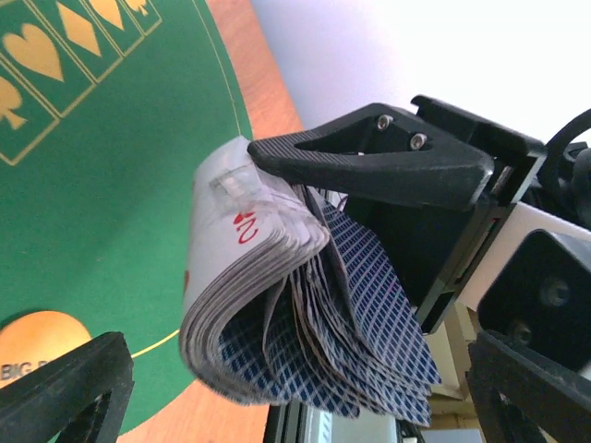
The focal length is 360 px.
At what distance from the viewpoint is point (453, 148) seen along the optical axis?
12.6 centimetres

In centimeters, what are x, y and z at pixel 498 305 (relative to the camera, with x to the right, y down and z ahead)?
(7.0, 2.8, 12.2)

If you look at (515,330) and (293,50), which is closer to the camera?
(515,330)

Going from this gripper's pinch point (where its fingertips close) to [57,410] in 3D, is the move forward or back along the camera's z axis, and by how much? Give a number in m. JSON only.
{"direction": "back", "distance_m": 0.027}

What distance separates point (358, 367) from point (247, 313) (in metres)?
0.03

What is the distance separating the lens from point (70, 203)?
0.628 ft

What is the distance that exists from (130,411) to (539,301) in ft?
0.65

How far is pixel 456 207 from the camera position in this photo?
0.13m

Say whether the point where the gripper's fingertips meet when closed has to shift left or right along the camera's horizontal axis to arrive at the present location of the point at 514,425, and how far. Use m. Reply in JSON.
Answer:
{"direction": "right", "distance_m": 0.048}

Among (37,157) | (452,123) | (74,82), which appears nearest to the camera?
(452,123)

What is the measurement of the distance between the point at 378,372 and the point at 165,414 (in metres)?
0.17

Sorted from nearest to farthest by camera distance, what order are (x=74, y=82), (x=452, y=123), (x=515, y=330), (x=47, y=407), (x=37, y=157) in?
(x=47, y=407) → (x=515, y=330) → (x=452, y=123) → (x=37, y=157) → (x=74, y=82)

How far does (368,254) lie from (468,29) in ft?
2.12

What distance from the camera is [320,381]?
8.9cm

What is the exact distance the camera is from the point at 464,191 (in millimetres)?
123

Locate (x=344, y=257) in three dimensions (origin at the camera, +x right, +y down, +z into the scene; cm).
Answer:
(1.8, 1.2, 12.5)

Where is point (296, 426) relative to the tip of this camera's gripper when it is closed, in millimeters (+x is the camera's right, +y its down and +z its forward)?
(3, 171, 267)

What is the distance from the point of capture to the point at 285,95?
66.5cm

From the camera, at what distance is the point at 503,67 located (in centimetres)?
64.0

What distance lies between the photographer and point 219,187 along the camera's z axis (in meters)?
0.11

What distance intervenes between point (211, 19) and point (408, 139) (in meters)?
0.39

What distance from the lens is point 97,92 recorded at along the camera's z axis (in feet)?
0.76

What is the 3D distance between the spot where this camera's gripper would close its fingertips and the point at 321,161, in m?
0.06

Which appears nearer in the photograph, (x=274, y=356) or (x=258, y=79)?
(x=274, y=356)

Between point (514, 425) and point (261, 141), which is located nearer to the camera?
point (514, 425)

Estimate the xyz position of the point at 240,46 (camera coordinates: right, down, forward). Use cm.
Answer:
(-7.3, -24.9, 50.8)

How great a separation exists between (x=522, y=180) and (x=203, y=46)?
0.36m
